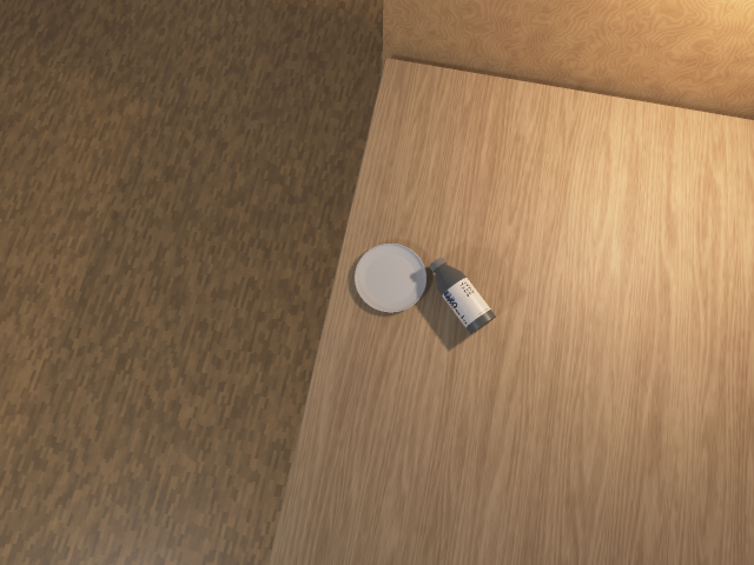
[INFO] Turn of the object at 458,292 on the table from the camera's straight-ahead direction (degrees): 34
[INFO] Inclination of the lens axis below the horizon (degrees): 74
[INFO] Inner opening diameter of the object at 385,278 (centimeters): 13
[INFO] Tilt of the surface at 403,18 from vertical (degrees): 0
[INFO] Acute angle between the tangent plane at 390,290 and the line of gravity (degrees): 90
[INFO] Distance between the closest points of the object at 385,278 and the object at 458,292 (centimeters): 1
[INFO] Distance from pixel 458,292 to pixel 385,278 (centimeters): 14
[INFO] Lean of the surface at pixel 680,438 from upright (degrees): 90
